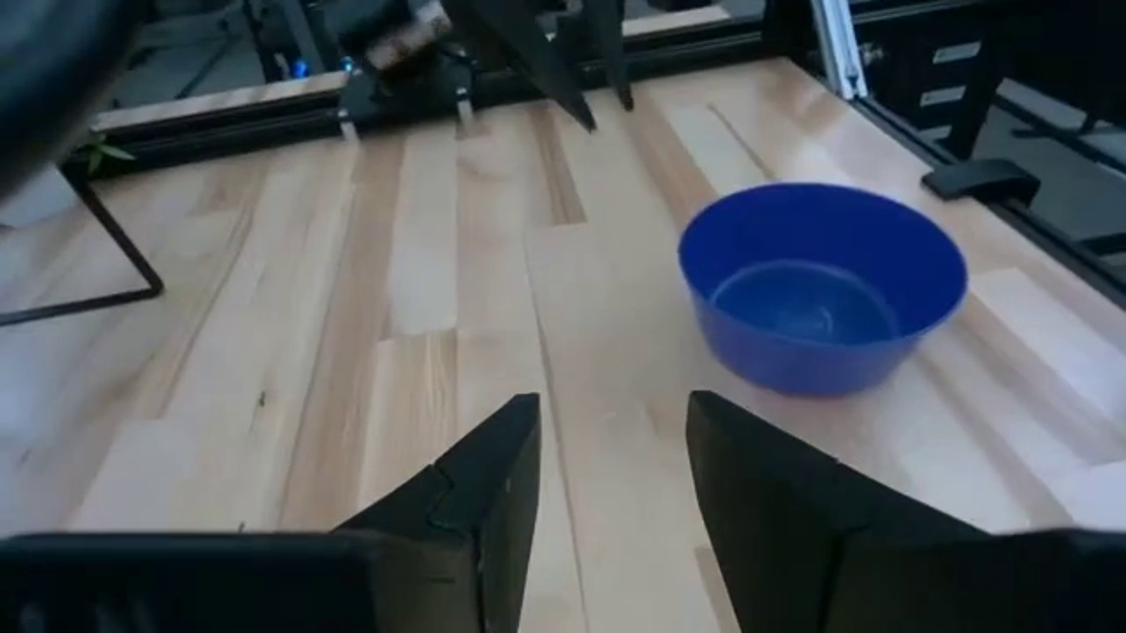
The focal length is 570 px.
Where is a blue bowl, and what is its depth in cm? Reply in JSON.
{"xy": [827, 275], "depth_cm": 29.7}
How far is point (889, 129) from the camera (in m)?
0.433
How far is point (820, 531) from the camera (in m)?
0.062
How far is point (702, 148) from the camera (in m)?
0.443
